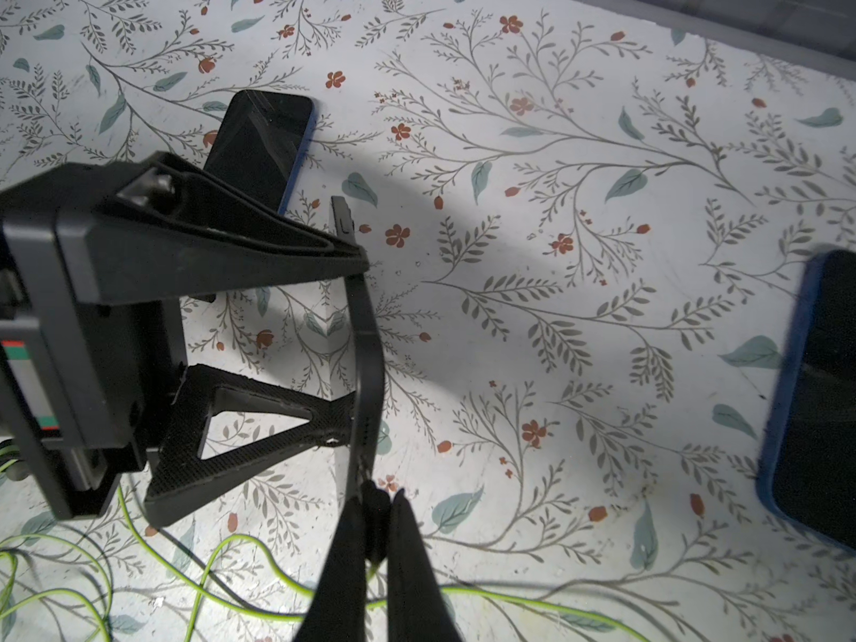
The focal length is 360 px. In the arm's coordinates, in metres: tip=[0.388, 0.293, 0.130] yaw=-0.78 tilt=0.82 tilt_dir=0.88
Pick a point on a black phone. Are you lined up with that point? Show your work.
Black phone: pixel (264, 137)
Spot straight below the gripper: (383, 520)
Gap right in the image: about -0.099 m
Gap up in the image: about 0.222 m
Image right, in the arm's axes = (cos(yaw), sin(yaw)) = (cos(-0.78), sin(-0.78)) = (0.711, -0.703)
Image up, in the arm's axes = (-sin(yaw), cos(yaw)) = (0.703, 0.711)
Move = gap right * image right + gap up * image up = -0.099 * (0.711, -0.703) + 0.222 * (0.703, 0.711) = (0.086, 0.227) m
Goal = tip + move = (0.388, 0.293) + (0.086, 0.227) = (0.474, 0.520) m
Length of the move = sqrt(0.086^2 + 0.227^2) = 0.243 m
Lined up (within 0.02 m)? 0.243 >= 0.02, so no
